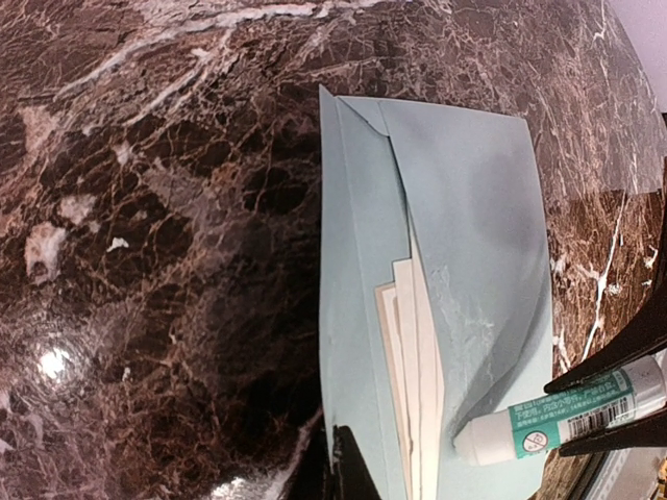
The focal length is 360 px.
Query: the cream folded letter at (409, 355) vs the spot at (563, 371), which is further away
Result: spot at (563, 371)
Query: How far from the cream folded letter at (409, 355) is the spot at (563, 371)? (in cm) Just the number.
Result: 12.4
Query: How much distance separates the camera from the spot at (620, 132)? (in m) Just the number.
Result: 0.229
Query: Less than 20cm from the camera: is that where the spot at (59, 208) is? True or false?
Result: true
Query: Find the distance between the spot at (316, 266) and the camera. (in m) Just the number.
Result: 0.109
